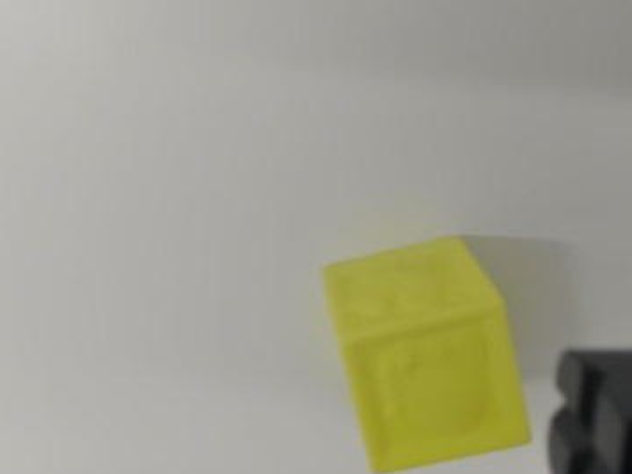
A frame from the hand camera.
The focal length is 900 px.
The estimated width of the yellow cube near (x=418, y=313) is 54 mm.
